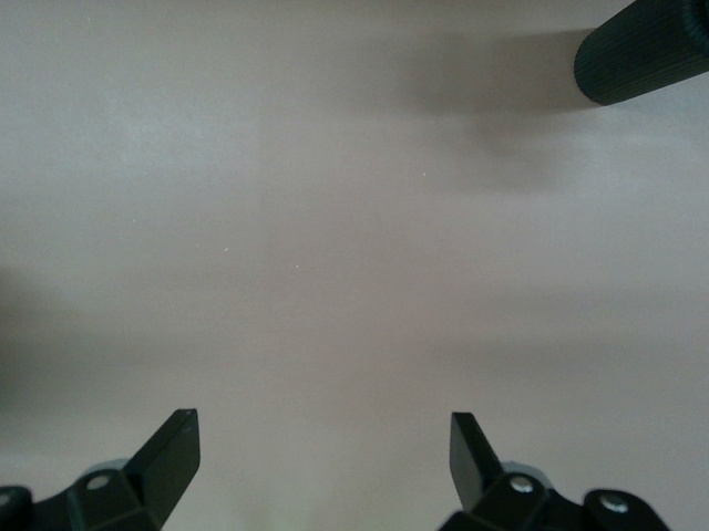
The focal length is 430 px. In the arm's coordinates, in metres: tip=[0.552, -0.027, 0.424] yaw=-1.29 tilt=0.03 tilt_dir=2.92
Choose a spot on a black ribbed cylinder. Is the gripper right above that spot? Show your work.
Black ribbed cylinder: pixel (654, 47)
Where the gripper would land: (350, 267)
Offset right in the image ≈ 0.283 m
Offset up in the image ≈ 0.224 m
Image right, in the arm's axes = (cos(yaw), sin(yaw)) = (cos(-1.29), sin(-1.29)) = (0.277, -0.961)
Image up, in the arm's axes = (-sin(yaw), cos(yaw)) = (0.961, 0.277)
Move = offset right × image right + offset up × image up = 0.283 × (0.277, -0.961) + 0.224 × (0.961, 0.277) = (0.294, -0.210) m
Target = tip + move = (0.552, -0.027) + (0.294, -0.210) = (0.846, -0.237) m
Distance to move = √(0.294² + (-0.210)²) = 0.361 m
Lined up (within 0.02 m)? 0.361 ≥ 0.02, so no
